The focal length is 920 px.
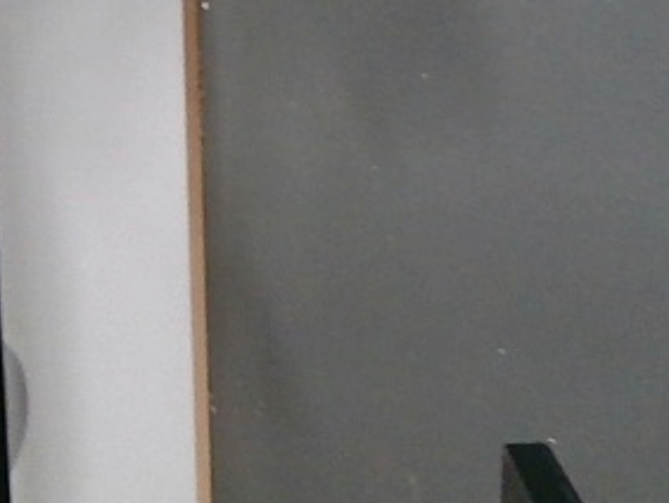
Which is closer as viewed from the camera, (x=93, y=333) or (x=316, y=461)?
(x=93, y=333)

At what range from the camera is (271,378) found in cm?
30.1

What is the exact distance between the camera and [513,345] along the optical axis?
0.890 feet

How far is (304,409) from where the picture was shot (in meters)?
0.300

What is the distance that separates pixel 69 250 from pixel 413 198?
0.101m

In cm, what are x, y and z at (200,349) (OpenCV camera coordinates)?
(-4.3, 3.1, 29.7)

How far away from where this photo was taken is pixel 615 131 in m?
0.246

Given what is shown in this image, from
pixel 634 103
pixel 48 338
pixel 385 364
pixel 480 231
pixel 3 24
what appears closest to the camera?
pixel 3 24

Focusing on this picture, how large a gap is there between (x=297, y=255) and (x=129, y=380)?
6.5cm

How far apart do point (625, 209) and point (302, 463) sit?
0.430 feet

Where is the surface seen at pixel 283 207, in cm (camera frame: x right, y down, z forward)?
(-1.6, -1.4, 28.4)

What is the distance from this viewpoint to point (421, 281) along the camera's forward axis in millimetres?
276

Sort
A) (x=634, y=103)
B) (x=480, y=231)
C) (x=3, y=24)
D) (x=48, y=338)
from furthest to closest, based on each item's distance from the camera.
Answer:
1. (x=480, y=231)
2. (x=634, y=103)
3. (x=48, y=338)
4. (x=3, y=24)

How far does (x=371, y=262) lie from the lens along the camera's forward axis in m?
0.280

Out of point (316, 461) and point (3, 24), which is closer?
point (3, 24)

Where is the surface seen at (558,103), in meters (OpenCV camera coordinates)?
(0.061, -0.040, 0.249)

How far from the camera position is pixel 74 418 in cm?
23.1

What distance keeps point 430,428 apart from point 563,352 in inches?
1.89

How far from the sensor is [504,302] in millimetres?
269

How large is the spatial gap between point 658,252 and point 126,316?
0.144 m

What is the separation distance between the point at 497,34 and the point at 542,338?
3.42 inches

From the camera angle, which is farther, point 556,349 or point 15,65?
point 556,349

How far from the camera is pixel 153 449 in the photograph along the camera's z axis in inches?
10.76
